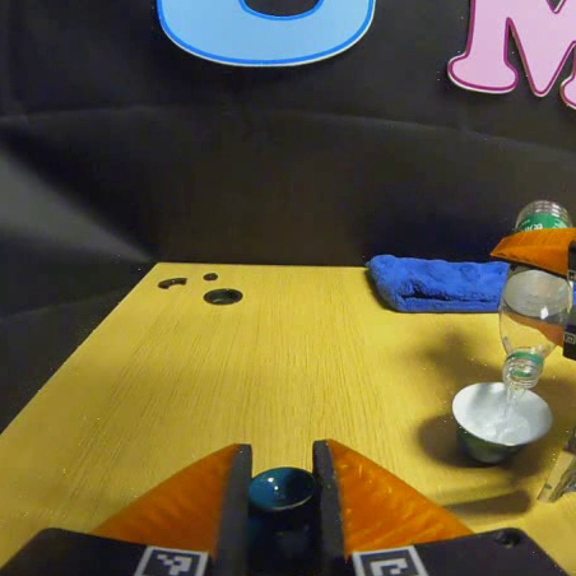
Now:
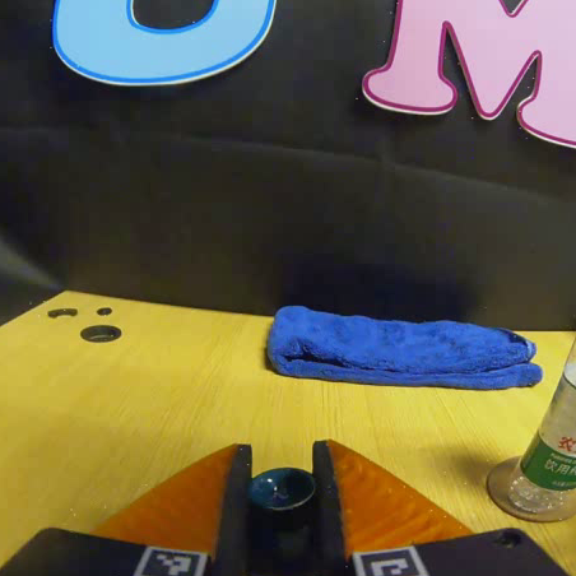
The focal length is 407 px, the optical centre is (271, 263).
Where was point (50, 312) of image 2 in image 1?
[160, 284]
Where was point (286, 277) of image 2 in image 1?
[371, 231]
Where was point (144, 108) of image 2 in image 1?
[255, 87]
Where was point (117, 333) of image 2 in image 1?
[237, 294]
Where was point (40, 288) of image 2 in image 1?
[134, 264]
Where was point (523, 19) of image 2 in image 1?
[564, 15]
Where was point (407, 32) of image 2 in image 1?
[479, 25]
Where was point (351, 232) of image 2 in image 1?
[434, 190]
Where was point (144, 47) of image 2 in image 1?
[260, 31]
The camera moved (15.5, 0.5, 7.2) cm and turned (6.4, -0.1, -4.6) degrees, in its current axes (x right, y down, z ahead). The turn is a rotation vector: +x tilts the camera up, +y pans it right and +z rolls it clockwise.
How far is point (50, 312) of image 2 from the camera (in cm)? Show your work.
Same point in image 1: (160, 284)
Lens distortion: too large to triangulate
Depth: about 55.2 cm
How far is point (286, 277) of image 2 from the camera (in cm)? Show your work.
Same point in image 1: (371, 231)
Lens distortion: too large to triangulate
Depth: about 55.8 cm
